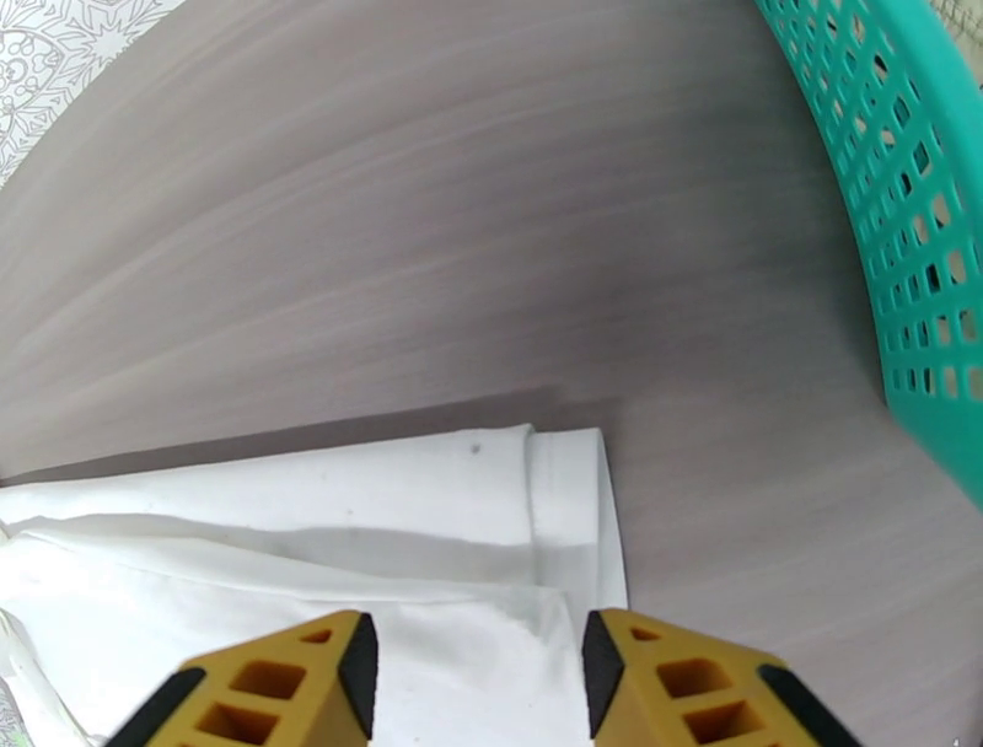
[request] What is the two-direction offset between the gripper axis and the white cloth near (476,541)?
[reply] Left by 0.3 in / down by 1.2 in.
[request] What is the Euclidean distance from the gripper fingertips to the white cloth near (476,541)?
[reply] 2.6 in.
